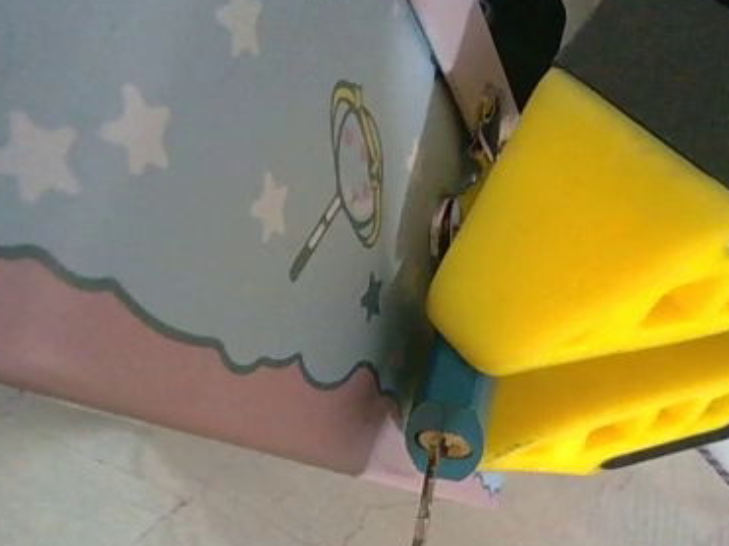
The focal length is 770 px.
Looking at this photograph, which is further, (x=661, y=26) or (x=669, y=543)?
(x=669, y=543)

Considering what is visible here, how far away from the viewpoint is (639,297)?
9.4 centimetres

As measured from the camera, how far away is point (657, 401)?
0.119 metres

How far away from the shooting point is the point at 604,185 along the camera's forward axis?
0.096 meters

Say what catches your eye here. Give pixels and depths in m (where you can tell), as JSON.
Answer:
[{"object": "tin", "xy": [81, 160], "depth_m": 0.058}, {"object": "padlock", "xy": [439, 417], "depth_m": 0.102}, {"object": "key", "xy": [419, 531]}]

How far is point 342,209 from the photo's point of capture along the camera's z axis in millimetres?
92

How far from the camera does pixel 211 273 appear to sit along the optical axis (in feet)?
0.236

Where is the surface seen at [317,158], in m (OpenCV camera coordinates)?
(-0.005, -0.012, 0.086)

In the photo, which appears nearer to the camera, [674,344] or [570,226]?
[570,226]

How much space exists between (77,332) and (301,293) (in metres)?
0.031

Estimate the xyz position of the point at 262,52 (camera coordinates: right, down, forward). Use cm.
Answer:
(-1.0, -2.1, 7.5)

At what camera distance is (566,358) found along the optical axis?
0.329 ft

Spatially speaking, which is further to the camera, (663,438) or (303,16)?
(663,438)

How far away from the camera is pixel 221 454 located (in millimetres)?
264

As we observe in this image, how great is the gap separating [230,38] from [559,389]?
0.239ft

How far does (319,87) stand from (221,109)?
1.7 cm

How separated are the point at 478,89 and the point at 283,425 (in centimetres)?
6.5

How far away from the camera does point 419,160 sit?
0.110m
